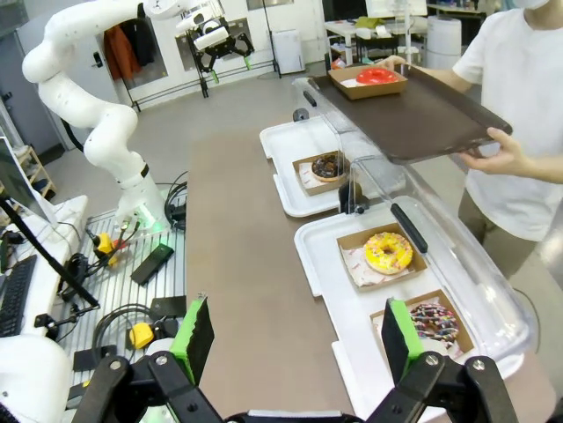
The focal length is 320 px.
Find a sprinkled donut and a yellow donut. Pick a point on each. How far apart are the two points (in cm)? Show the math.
Sprinkled donut: pixel (435, 321), depth ≈ 46.2 cm
Yellow donut: pixel (388, 250), depth ≈ 60.1 cm
Gap in the image plane ≈ 11.2 cm
Depth gap = 60.1 − 46.2 = 13.9 cm
Straight-line distance = √(gap in the image plane² + depth gap²) = √(11.2² + 13.9²) = 17.9 cm
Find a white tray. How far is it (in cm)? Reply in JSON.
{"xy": [362, 365], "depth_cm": 46.8}
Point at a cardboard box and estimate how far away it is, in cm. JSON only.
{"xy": [354, 241], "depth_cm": 64.5}
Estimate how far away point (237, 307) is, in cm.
60.0
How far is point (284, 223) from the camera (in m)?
0.745
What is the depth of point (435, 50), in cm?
267.3
